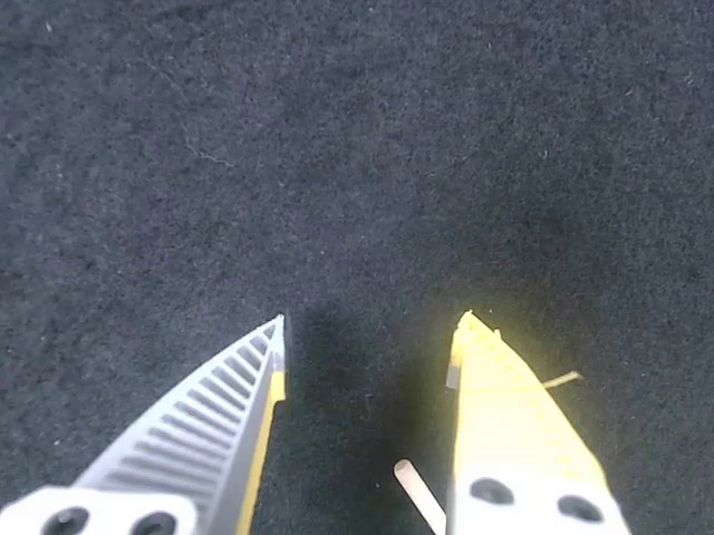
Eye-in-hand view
Operator: how about the spot at pixel x=258, y=134, is it farther than 3 inches from the camera
Answer yes or no.
Robot: Yes
Operator: Would the spot at pixel x=364, y=433 be more than 5 inches from the camera in this shot? Answer yes or no.
Robot: Yes
Operator: Find the real distance, not the image one, between the spot at pixel x=521, y=75 and the spot at pixel x=258, y=134.
Robot: 3.2 inches
Operator: Tell me how far into the scene the spot at pixel x=550, y=95 sits, measured from the camera.
Robot: 6.2 inches
Operator: I'd like to know the distance between the spot at pixel x=297, y=439 and the spot at pixel x=589, y=348.
Robot: 3.9 inches
Operator: Compute the depth of the spot at pixel x=495, y=89 in camera coordinates.
Robot: 6.1 inches
Operator: Find the distance between the spot at pixel x=589, y=348 and the camera.
Robot: 6.6 inches
